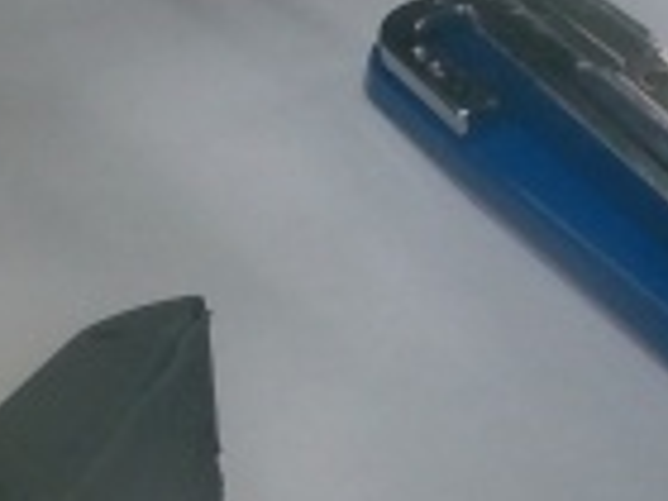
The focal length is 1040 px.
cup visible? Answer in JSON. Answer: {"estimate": false}
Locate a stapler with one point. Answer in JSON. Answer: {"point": [636, 198]}
